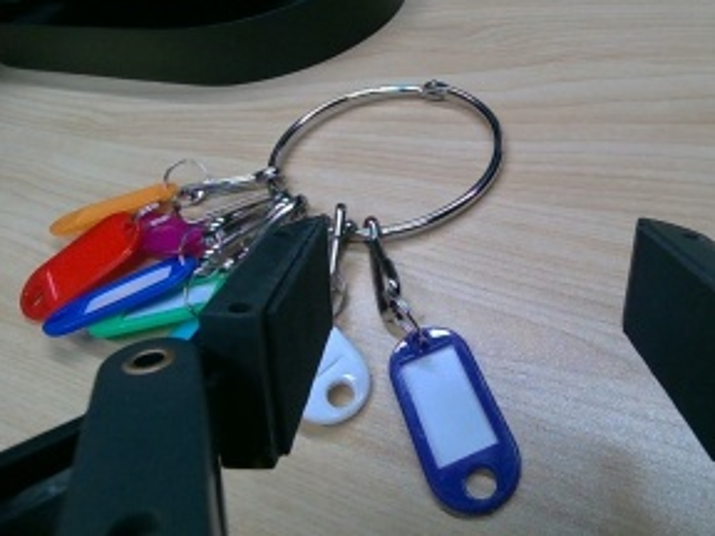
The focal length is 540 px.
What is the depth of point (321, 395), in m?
0.134
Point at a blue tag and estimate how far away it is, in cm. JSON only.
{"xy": [465, 442], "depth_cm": 12.2}
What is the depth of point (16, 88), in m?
0.300
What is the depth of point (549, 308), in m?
0.146
